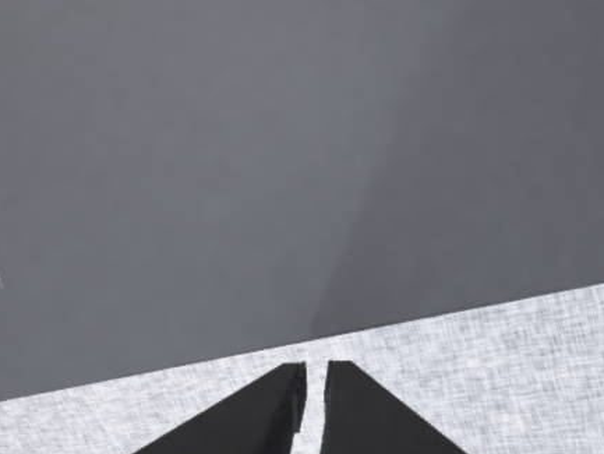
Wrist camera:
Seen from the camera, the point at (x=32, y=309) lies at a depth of 169 mm.
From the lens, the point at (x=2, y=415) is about 1356 mm away.
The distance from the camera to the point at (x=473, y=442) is 846 mm.
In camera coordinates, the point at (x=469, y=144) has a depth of 99 mm.
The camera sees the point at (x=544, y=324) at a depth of 734 mm.
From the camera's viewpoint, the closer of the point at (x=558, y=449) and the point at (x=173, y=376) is the point at (x=558, y=449).
